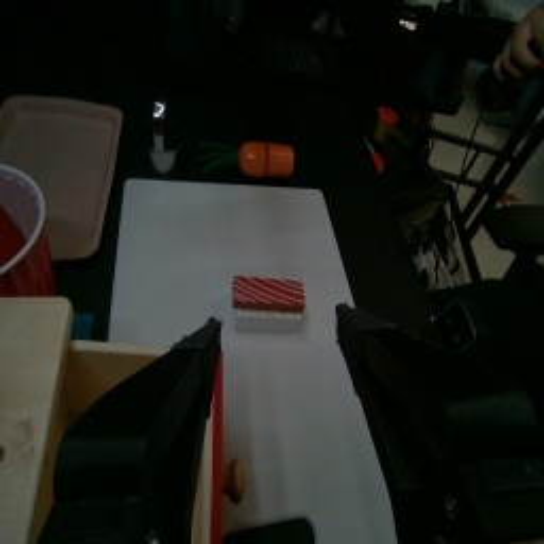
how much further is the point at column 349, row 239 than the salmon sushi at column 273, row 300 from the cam 11.7 cm
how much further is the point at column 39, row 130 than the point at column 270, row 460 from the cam 13.5 cm
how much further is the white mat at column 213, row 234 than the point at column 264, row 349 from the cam 5.9 cm
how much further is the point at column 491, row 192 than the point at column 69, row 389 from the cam 129.0 cm
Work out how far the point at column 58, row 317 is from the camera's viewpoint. 21.0 cm
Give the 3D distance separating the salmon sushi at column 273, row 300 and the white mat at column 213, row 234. 11.3 cm
